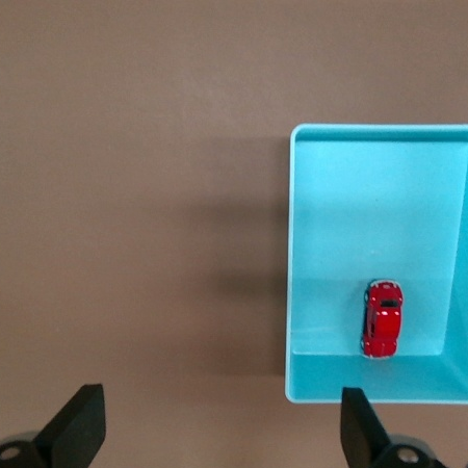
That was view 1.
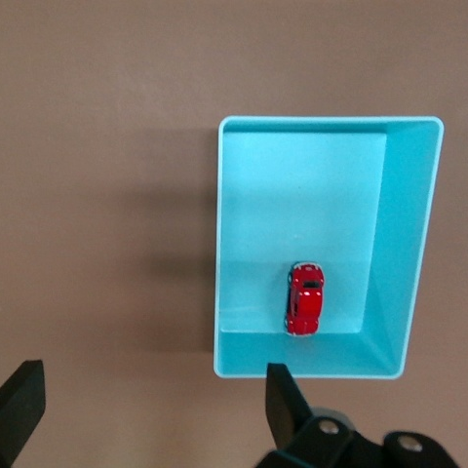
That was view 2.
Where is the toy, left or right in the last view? right
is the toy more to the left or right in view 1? right
